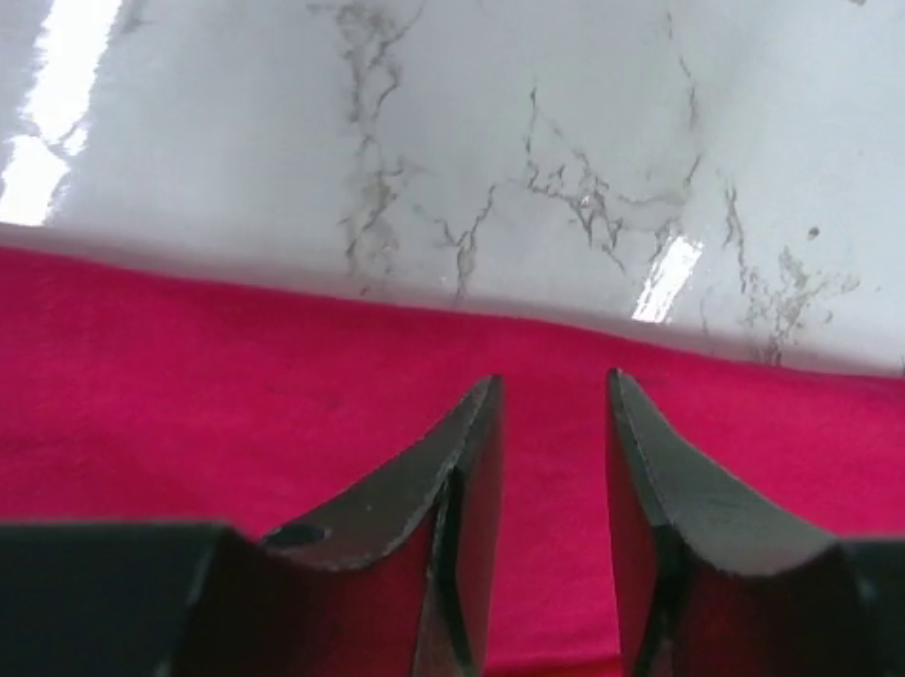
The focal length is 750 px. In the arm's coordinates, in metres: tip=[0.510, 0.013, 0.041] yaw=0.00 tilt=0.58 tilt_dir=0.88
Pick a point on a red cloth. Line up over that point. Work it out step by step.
Red cloth: pixel (107, 393)
Going straight down, the gripper lands at: (499, 328)
Error right in the picture ≈ -0.081 m
Error up in the picture ≈ 0.004 m
Picture right, in the arm's axes = (cos(yaw), sin(yaw)) = (cos(0.00), sin(0.00)) = (1.000, 0.000)
Picture up, in the arm's axes = (-sin(yaw), cos(yaw)) = (0.000, 1.000)
Move = error right × picture right + error up × picture up = -0.081 × (1.000, 0.000) + 0.004 × (0.000, 1.000) = (-0.081, 0.004) m
Target = tip + move = (0.510, 0.013) + (-0.081, 0.004) = (0.429, 0.017) m
Distance to move = √((-0.081)² + 0.004²) = 0.081 m
Lined up to begin with (within 0.02 m)? 0.081 ≥ 0.02, so no
